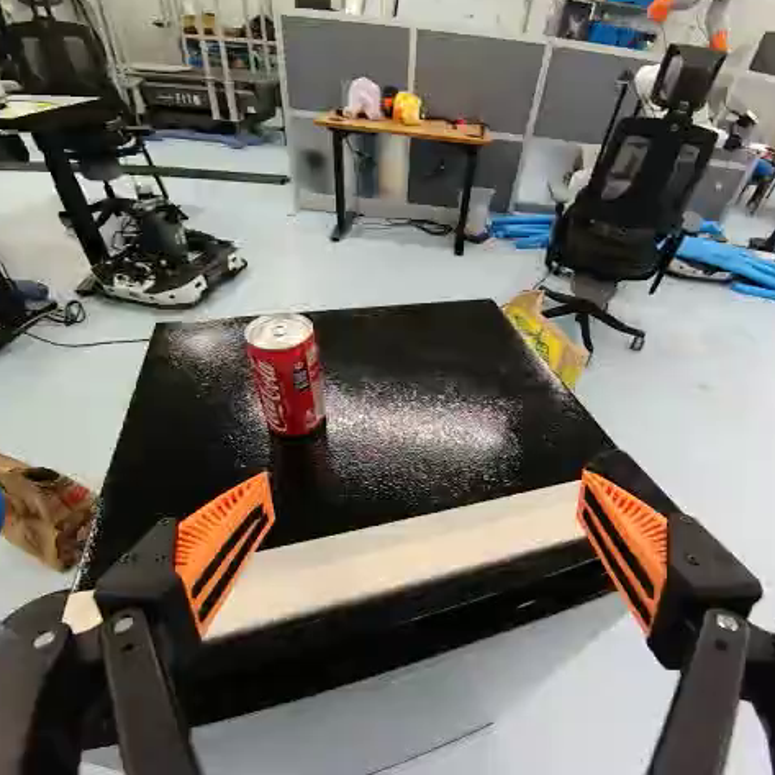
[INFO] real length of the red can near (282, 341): 11.1 centimetres
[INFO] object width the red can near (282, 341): 5.6 centimetres
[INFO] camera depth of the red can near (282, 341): 31.4 centimetres
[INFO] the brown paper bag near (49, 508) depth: 88.7 centimetres
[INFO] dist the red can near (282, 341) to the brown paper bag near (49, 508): 99.0 centimetres
